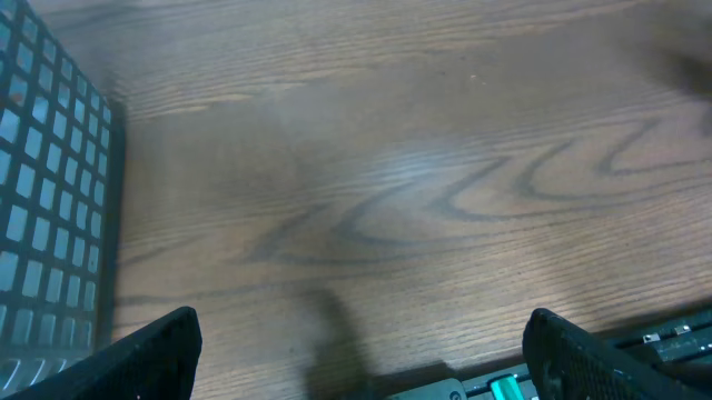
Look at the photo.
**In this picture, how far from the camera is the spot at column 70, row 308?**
~30.0 centimetres

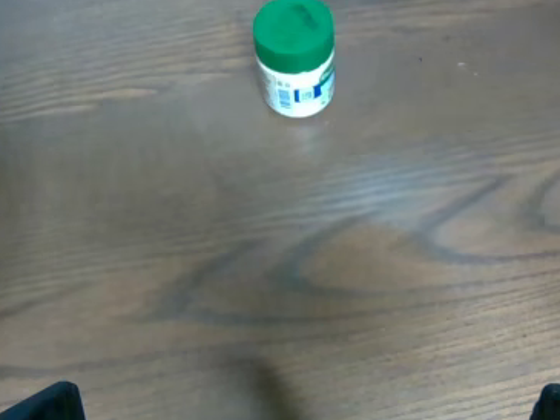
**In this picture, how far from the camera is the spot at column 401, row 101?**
~46.2 centimetres

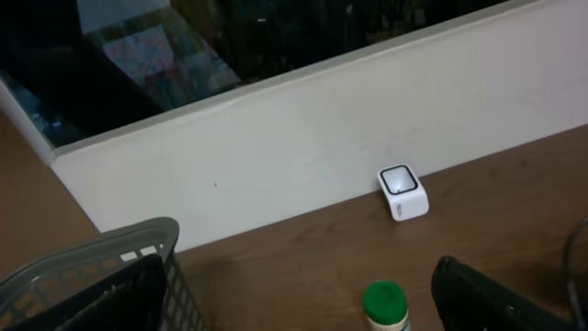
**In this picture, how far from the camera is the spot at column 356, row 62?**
~68.8 centimetres

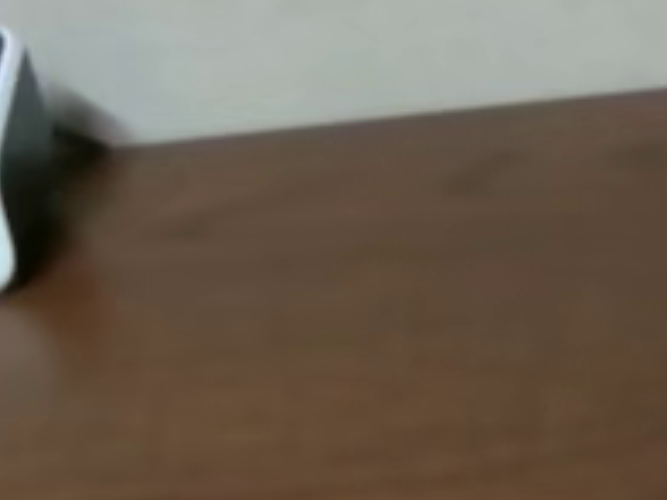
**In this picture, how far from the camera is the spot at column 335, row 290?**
~46.2 centimetres

